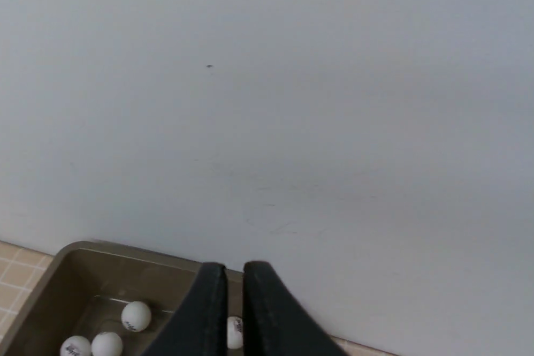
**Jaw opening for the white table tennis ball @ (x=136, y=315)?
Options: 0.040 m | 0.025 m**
0.040 m

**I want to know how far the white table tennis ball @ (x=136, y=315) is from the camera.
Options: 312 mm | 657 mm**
657 mm

